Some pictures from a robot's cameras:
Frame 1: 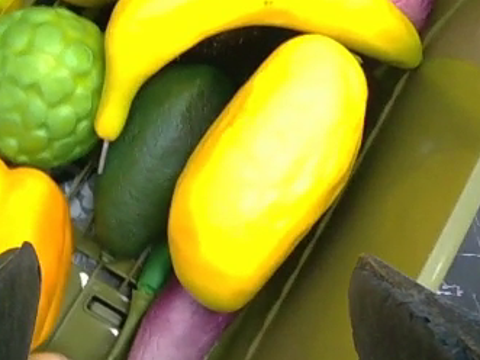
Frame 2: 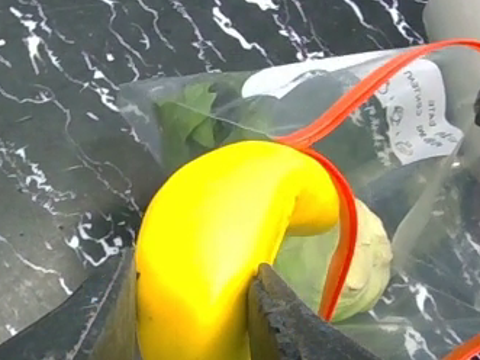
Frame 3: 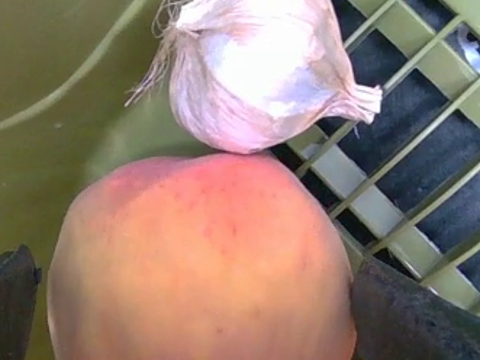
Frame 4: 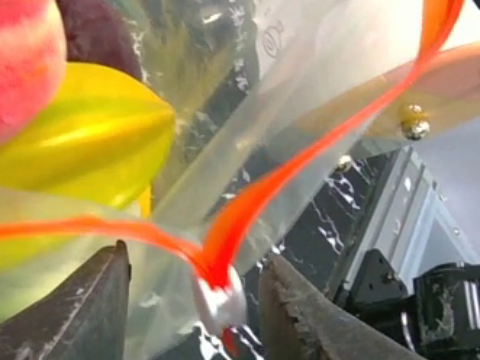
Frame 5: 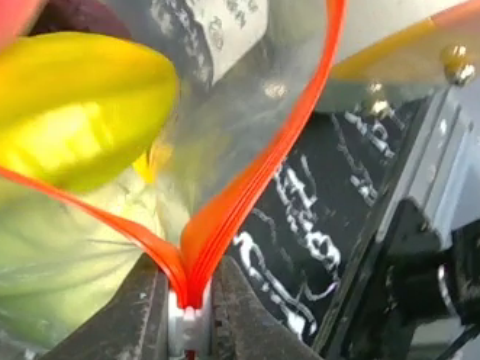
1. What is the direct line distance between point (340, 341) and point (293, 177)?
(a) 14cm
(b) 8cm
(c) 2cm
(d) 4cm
a
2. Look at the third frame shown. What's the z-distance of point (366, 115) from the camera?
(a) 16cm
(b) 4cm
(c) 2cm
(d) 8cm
a
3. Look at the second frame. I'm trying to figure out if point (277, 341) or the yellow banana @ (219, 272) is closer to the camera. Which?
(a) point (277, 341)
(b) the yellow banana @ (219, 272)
a
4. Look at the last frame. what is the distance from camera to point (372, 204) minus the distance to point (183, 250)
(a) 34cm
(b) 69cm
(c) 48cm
c
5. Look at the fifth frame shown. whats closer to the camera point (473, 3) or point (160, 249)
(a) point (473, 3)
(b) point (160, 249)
b
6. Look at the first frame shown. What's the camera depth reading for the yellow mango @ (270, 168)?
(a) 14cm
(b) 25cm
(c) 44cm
b
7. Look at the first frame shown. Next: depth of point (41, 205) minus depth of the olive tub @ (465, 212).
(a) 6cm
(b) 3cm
a
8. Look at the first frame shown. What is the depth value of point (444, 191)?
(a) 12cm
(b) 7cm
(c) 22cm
c
